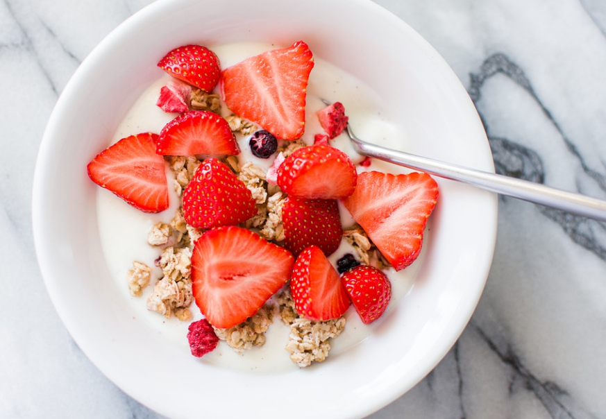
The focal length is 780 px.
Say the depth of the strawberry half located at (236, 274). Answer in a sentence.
I'd say 253 mm.

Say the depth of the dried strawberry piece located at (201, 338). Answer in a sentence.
I'd say 261 mm.

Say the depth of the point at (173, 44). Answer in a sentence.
I'd say 264 mm.

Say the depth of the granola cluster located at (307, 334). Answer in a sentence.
I'd say 265 mm.

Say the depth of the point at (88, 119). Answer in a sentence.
I'd say 258 mm.

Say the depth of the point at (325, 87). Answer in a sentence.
I'd say 279 mm.

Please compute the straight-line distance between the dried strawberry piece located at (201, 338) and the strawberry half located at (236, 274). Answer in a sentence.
I'd say 26 mm.

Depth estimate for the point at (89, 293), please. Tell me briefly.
261 mm.

